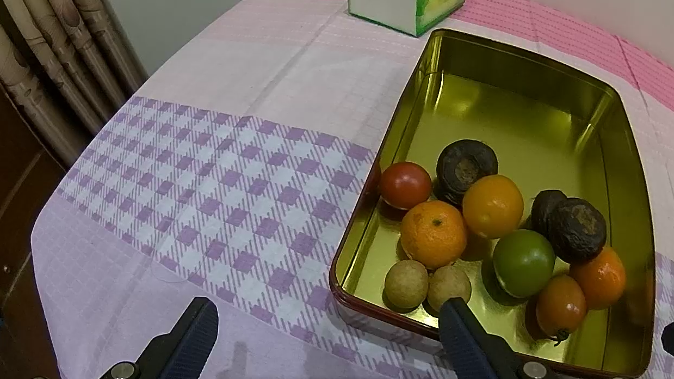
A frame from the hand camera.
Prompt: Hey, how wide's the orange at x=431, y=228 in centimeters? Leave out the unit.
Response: 3.6

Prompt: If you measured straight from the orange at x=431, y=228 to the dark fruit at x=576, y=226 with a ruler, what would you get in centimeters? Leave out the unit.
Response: 8.0

